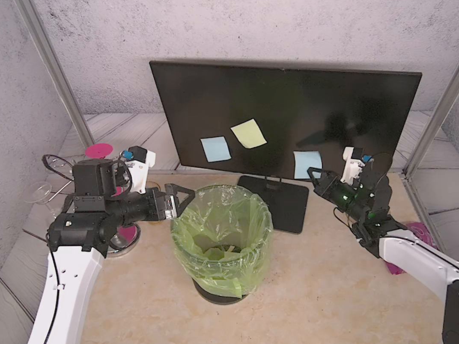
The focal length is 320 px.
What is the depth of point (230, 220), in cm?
87.5
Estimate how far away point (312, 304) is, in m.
0.901
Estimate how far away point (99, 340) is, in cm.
83.8
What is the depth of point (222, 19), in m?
0.862
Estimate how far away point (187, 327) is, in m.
0.863
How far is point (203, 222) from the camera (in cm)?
83.8
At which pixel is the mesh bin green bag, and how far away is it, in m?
(221, 232), 0.892 m
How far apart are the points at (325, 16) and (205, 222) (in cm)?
62.9
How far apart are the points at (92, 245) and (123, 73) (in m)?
0.686
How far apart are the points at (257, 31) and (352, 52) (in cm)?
28.2
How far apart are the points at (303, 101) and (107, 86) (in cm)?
62.6
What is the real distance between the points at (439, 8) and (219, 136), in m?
0.666
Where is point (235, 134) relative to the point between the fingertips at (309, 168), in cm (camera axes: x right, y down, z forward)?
-19.2, -9.8, 4.5
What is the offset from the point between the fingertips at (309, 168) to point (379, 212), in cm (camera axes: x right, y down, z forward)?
11.0, 10.4, -16.6
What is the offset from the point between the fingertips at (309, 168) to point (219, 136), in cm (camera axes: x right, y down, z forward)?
-23.8, -9.5, 6.4
